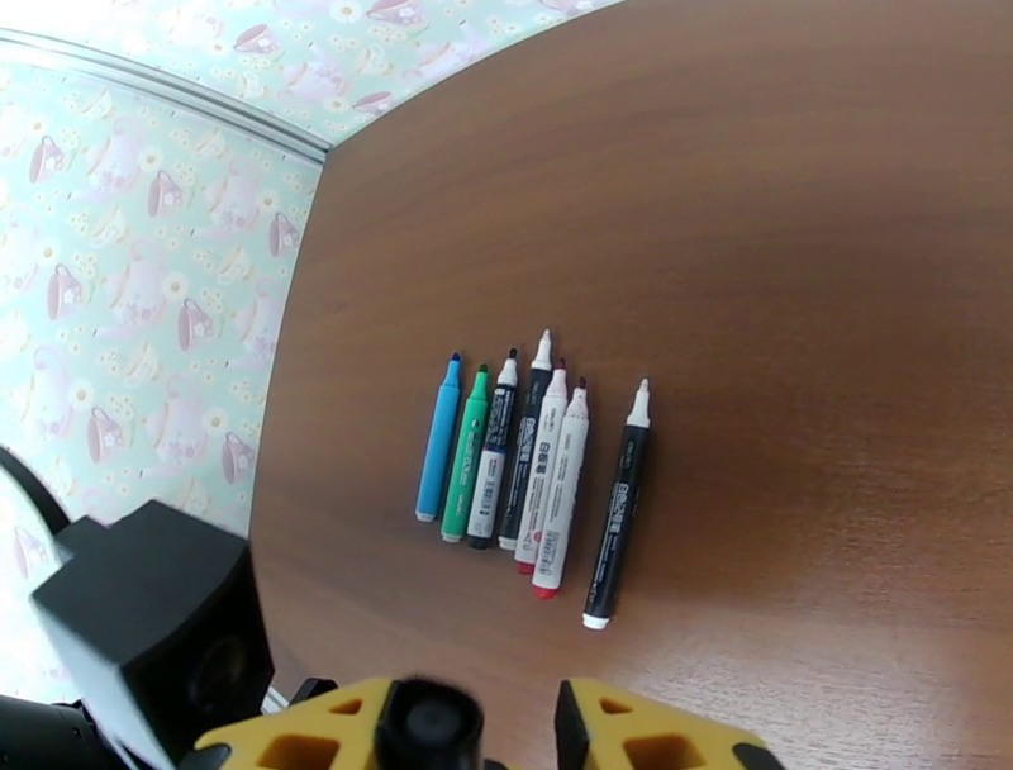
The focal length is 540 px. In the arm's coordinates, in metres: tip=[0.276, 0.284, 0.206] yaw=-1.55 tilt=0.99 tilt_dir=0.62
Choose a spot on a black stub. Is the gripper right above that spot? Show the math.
Black stub: pixel (428, 725)
Going straight down, the gripper lands at: (505, 691)
Gap right in the picture ≈ 0.006 m (measured parallel to the ground, though from here the point appears left of the landing spot)
Gap up in the picture ≈ -0.001 m
Picture right, in the arm's axes = (cos(yaw), sin(yaw)) = (cos(-1.55), sin(-1.55)) = (0.021, -1.000)
Picture up, in the arm's axes = (-sin(yaw), cos(yaw)) = (1.000, 0.021)
Move = gap right × picture right + gap up × picture up = 0.006 × (0.021, -1.000) + (-0.001) × (1.000, 0.021) = (-0.001, -0.006) m
New position = tip + move = (0.276, 0.284) + (-0.001, -0.006) = (0.275, 0.278) m
Distance to move = √((-0.001)² + (-0.006)²) = 0.006 m
Lined up (within 0.02 m)? 0.006 < 0.02, so yes
